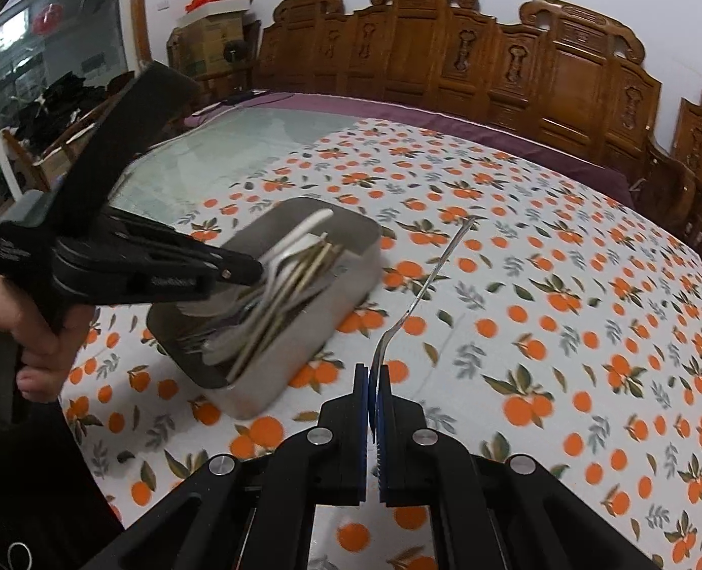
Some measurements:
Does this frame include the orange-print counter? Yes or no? yes
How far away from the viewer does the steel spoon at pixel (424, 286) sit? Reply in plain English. About 30 cm from the camera.
